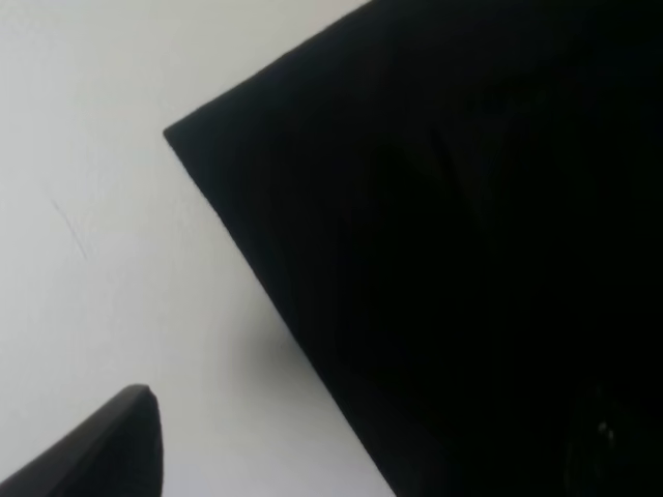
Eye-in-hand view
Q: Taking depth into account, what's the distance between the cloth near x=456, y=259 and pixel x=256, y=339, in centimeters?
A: Around 5.2 cm.
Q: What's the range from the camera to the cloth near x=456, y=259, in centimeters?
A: 14.9 cm from the camera.
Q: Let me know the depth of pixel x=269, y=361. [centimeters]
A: 15.7 cm, roughly.
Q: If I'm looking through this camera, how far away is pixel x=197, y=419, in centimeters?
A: 15.8 cm.
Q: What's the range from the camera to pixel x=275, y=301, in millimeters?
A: Estimated at 153 mm.
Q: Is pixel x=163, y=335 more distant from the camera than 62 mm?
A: yes
